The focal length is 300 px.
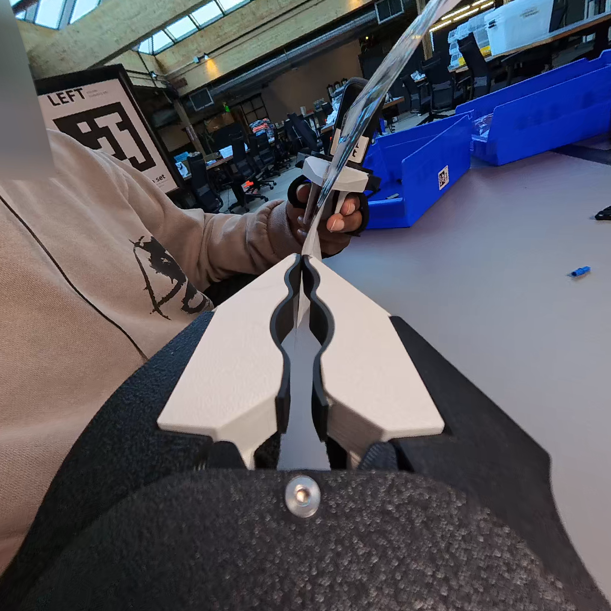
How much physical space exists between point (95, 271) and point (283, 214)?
0.220m

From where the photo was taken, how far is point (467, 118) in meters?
0.521

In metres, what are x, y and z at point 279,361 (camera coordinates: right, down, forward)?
(-0.007, 0.014, 0.080)

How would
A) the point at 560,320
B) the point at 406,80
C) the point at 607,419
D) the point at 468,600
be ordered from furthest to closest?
the point at 406,80 → the point at 560,320 → the point at 607,419 → the point at 468,600

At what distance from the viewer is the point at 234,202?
4810 millimetres

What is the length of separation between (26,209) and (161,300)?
14.3 centimetres

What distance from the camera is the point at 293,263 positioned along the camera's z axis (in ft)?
0.399

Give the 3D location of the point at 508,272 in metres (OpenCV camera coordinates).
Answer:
(0.199, -0.034, 0.297)

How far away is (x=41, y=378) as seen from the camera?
0.220m

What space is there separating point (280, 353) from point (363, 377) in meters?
0.022

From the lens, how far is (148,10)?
4126 millimetres

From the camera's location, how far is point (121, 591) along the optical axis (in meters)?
0.043

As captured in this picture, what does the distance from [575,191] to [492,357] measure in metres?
0.311

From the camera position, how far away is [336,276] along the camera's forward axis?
0.375ft

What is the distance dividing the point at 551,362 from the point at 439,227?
0.269 m

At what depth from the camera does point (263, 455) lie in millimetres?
226

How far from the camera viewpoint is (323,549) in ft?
0.153

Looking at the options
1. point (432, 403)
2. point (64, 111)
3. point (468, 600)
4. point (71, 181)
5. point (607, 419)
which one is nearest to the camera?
point (468, 600)

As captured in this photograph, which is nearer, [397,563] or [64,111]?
[397,563]

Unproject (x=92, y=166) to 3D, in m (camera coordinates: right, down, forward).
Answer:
(-0.253, -0.166, 0.348)

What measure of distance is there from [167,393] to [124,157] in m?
0.839

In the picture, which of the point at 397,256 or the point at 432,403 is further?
the point at 397,256

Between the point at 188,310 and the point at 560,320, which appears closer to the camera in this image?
the point at 560,320
